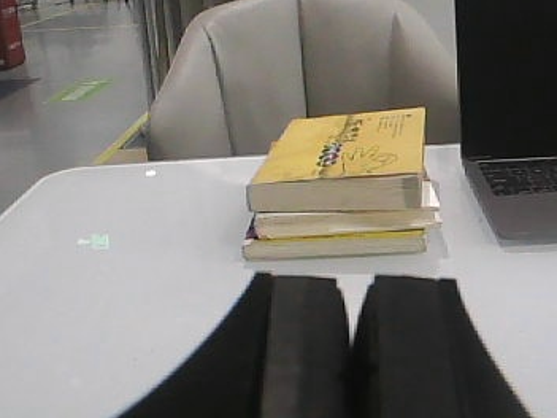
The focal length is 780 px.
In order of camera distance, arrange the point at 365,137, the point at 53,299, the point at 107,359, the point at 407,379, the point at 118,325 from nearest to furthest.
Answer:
the point at 407,379
the point at 107,359
the point at 118,325
the point at 53,299
the point at 365,137

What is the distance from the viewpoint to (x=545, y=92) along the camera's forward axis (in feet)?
2.619

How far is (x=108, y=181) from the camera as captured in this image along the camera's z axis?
0.902 m

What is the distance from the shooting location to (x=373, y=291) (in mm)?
110

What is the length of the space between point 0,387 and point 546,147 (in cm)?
57.0

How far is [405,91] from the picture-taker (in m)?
1.119

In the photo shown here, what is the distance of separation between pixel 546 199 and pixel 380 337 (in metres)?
0.653

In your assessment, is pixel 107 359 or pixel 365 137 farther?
pixel 365 137

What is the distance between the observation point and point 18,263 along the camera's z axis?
0.705m

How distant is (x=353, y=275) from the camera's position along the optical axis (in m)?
0.613

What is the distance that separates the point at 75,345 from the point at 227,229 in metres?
0.208

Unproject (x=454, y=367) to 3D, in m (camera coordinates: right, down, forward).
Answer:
(0.021, 0.019, 0.092)

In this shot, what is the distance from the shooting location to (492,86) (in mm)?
798

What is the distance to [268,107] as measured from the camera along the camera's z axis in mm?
1153

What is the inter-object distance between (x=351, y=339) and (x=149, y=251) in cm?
60.6

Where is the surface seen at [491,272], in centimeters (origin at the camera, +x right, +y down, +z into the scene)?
(16.4, 4.9, 59.6)

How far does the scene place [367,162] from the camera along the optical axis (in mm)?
658

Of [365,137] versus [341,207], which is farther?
[365,137]

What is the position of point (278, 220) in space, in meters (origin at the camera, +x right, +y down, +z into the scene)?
(0.000, 0.009, 0.656)

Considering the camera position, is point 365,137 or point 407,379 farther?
point 365,137

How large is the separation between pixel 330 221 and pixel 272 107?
0.532 m

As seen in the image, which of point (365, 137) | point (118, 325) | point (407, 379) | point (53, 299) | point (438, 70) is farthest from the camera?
point (438, 70)

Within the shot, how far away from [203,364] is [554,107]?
2.549 feet
